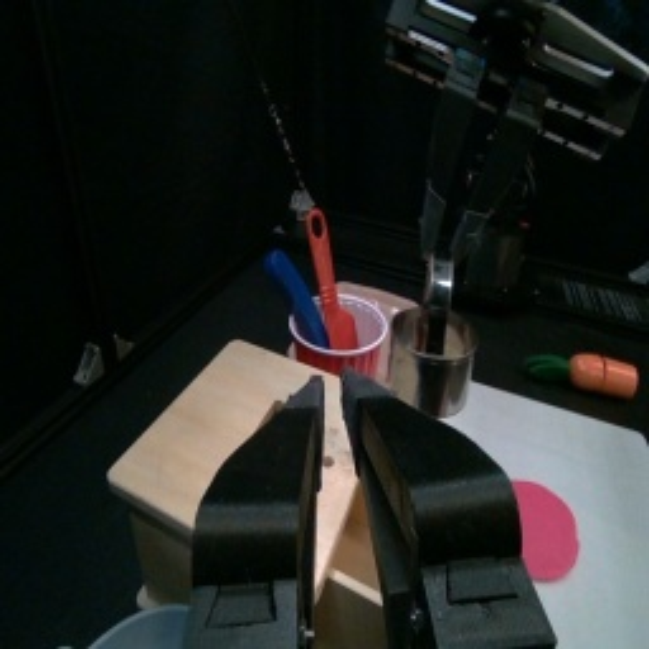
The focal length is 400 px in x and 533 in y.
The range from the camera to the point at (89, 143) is 43.9 cm.
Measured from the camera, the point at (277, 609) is 6.8 cm away.
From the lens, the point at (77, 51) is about 41.0 cm away.
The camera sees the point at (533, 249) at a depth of 82.2 cm.
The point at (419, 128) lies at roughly 83.5 cm from the camera.
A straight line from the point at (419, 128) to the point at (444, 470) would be 84.8 cm long.
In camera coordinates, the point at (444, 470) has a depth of 7.9 cm.
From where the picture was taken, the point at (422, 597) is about 7.2 cm away.
